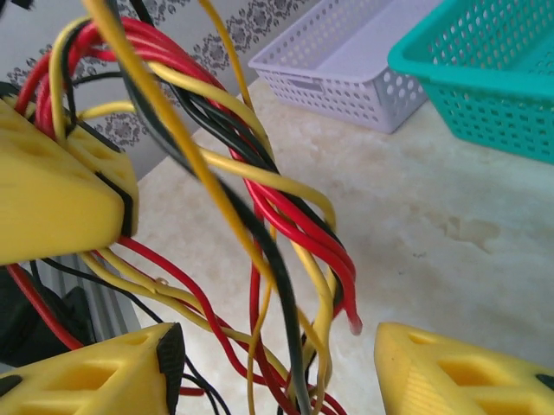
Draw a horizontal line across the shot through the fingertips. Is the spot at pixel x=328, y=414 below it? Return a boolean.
True
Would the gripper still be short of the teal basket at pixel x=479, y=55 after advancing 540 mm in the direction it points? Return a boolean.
False
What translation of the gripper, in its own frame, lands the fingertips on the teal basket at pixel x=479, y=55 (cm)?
20.0 right, then 6.6 up, then 29.6 forward
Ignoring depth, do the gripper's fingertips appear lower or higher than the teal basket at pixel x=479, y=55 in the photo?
Lower
